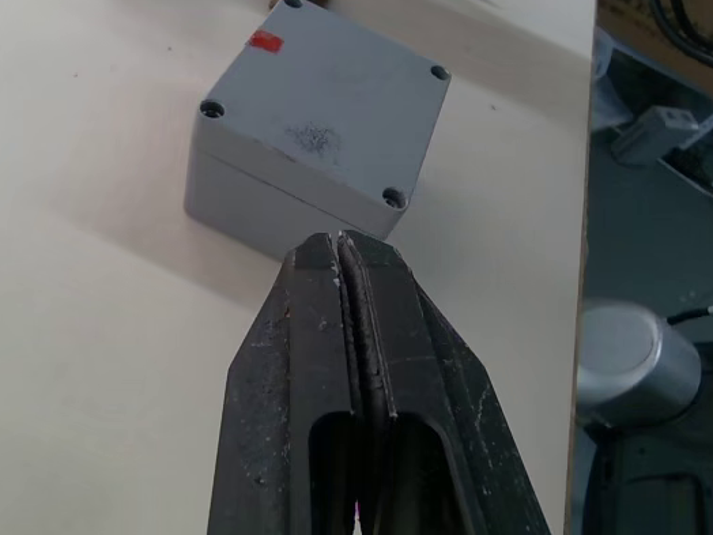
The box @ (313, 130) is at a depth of 17.7 centimeters.
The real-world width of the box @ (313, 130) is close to 7.3 centimeters.
